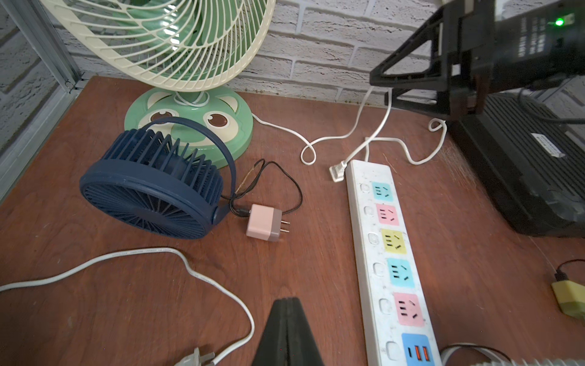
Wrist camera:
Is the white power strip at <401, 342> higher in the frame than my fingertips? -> no
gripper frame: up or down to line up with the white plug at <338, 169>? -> down
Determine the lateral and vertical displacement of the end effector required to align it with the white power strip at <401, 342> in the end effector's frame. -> 12.7cm to the right, then 16.5cm down
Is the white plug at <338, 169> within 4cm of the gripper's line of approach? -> no
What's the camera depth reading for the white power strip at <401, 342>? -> 23.1cm
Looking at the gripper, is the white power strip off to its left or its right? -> right
